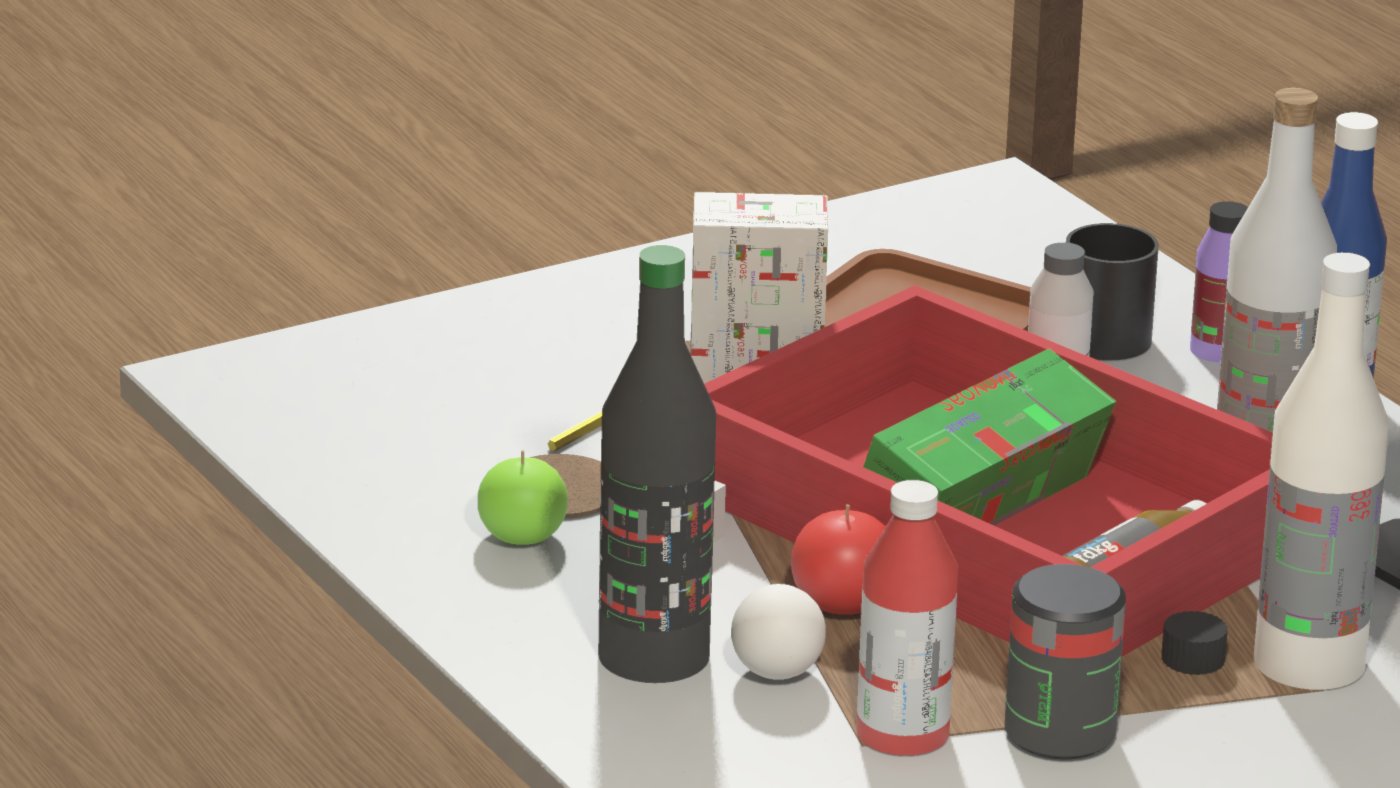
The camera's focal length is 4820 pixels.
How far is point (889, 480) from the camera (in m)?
3.345
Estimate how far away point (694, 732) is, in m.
3.187
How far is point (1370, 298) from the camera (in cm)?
357.1
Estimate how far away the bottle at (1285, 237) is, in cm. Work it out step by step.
Real span ≈ 23.9 cm
Endpoints: (1242, 419), (1316, 107)
Span in pixels = √((1316 - 1242)² + (419 - 107)²) = 321 px
Depth = focal length · real span / span in pixels = 4820 · 23.9 / 321 = 358.9 cm
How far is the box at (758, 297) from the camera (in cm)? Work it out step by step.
Real span ≈ 12.1 cm
Endpoints: (757, 358), (761, 194)
Span in pixels = √((761 - 757)² + (358 - 194)²) = 164 px
Depth = focal length · real span / span in pixels = 4820 · 12.1 / 164 = 355.6 cm
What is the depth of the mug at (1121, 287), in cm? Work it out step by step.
Real span ≈ 10.7 cm
Endpoints: (1108, 223), (1135, 356)
Span in pixels = √((1135 - 1108)² + (356 - 223)²) = 136 px
Depth = focal length · real span / span in pixels = 4820 · 10.7 / 136 = 379.2 cm
